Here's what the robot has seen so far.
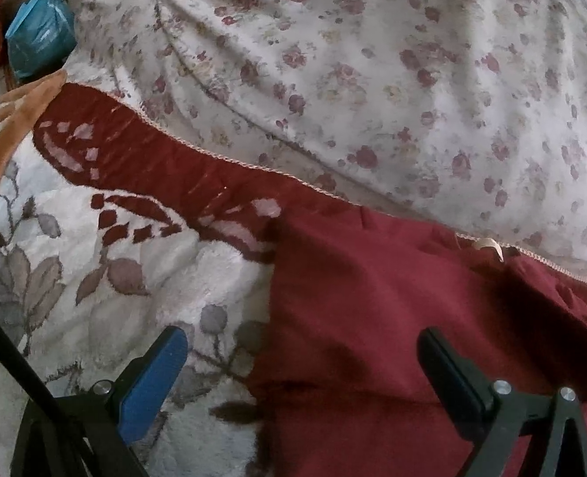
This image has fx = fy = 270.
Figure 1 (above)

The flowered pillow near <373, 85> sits 0.26 m from the camera.
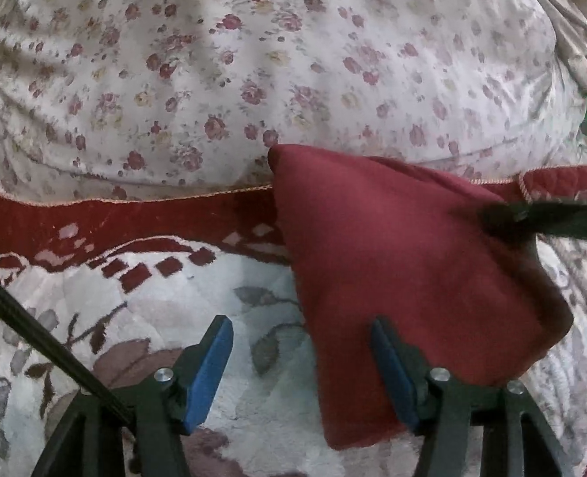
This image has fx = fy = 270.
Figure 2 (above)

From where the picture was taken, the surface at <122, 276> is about 0.20 m away.
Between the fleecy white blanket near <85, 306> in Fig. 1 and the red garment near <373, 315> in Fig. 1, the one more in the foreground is the red garment.
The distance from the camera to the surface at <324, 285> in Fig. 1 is 0.15 m.
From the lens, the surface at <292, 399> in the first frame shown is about 0.12 m away.
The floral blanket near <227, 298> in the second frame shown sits 0.20 m from the camera.
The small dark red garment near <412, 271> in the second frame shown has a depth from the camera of 0.13 m.
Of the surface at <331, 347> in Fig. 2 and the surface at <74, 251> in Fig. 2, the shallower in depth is the surface at <331, 347> in Fig. 2.
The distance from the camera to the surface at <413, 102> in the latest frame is 0.32 m.
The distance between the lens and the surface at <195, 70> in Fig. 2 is 0.27 m.
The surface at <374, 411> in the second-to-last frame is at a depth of 0.12 m.
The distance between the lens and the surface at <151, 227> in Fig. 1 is 0.24 m.
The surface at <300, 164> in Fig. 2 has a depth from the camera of 0.23 m.
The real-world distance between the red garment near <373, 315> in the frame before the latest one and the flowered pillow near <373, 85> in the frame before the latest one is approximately 0.25 m.
